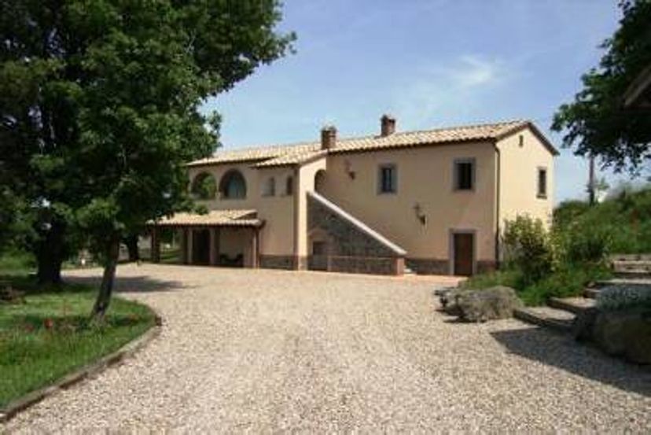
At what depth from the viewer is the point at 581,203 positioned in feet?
132

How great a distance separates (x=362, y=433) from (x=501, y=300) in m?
9.14

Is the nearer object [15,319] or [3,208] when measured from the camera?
[15,319]

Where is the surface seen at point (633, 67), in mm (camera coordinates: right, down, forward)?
(7048, -3438, 17844)

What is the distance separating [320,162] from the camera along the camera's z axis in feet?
121

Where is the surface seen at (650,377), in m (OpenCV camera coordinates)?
(3.96, 1.95, 9.49)

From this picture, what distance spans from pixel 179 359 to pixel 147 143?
4.20m

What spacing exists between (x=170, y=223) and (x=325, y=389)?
33.4 metres

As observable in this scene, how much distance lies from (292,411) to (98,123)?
25.8 ft

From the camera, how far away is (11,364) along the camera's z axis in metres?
10.4

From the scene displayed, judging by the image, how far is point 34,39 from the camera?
2248 cm

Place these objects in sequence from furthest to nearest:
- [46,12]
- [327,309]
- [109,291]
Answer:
[46,12] > [327,309] > [109,291]

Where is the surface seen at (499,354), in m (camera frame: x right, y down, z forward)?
(2.56, 2.01, 11.45)

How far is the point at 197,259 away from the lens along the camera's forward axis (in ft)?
137

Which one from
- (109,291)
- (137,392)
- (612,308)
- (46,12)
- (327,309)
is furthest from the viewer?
(46,12)

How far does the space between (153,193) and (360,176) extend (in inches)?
869

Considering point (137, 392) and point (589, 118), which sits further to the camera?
point (589, 118)

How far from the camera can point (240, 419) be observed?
7.68 meters

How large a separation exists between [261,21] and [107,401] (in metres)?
18.7

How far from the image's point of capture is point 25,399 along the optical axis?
8.16 m

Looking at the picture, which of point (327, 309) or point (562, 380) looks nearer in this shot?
point (562, 380)

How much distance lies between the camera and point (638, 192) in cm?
3347

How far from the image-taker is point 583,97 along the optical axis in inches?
869
